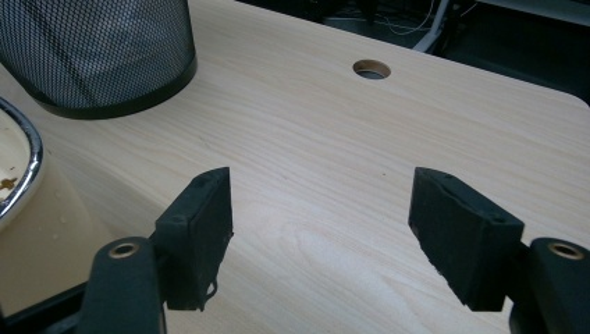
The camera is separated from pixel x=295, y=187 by 26.3 centimeters.
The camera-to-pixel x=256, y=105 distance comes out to 33.8 centimeters.
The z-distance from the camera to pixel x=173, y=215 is 7.1 centimeters.
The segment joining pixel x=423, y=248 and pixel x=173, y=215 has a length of 7.4 centimeters.
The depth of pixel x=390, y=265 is 21.8 centimeters.
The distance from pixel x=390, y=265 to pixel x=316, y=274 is 5.4 centimeters.
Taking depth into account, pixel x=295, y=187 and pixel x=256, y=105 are 12.2 centimeters apart.
